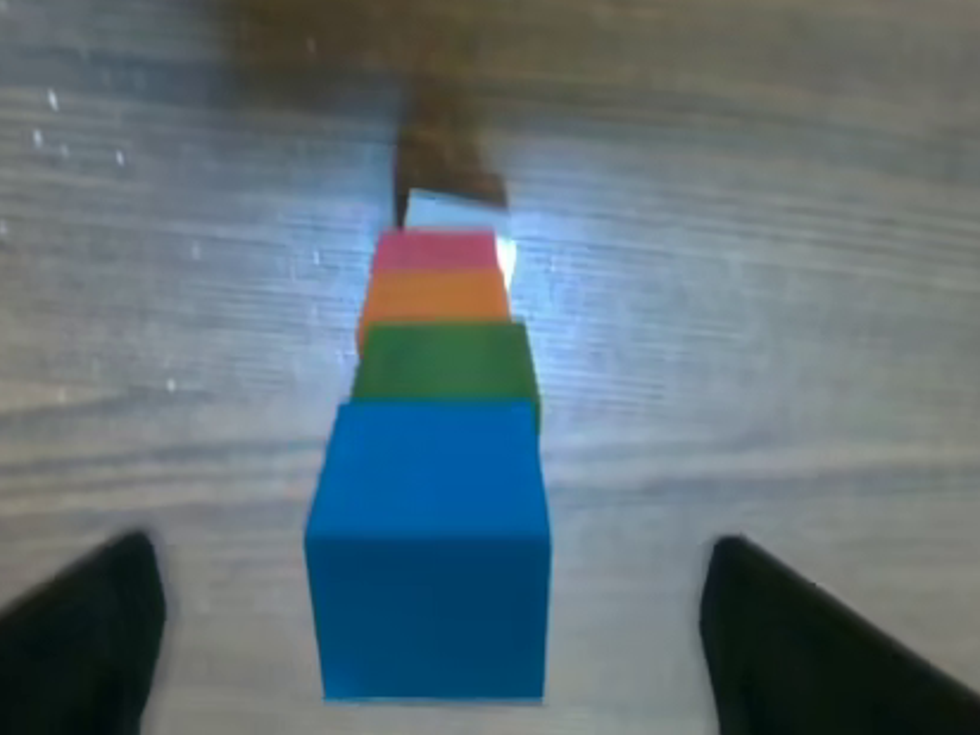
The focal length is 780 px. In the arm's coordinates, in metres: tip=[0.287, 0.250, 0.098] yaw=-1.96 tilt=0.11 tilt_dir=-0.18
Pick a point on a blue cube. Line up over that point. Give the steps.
Blue cube: at (434, 529)
Where the gripper would land: (434, 573)
Gap right in the picture ≈ 0.000 m
Gap up in the picture ≈ 0.015 m
Picture right, in the arm's axes = (cos(yaw), sin(yaw)) = (cos(-1.96), sin(-1.96)) = (-0.379, -0.925)
Picture up, in the arm's axes = (-sin(yaw), cos(yaw)) = (0.925, -0.379)
Move = gap right × picture right + gap up × picture up = 0.000 × (-0.379, -0.925) + 0.015 × (0.925, -0.379) = (0.014, -0.006) m
Goal = tip + move = (0.287, 0.250) + (0.014, -0.006) = (0.301, 0.244) m
Length of the move = √(0.014² + (-0.006)²) = 0.015 m
Lined up before moving (within 0.02 m)? 0.015 < 0.02, so yes
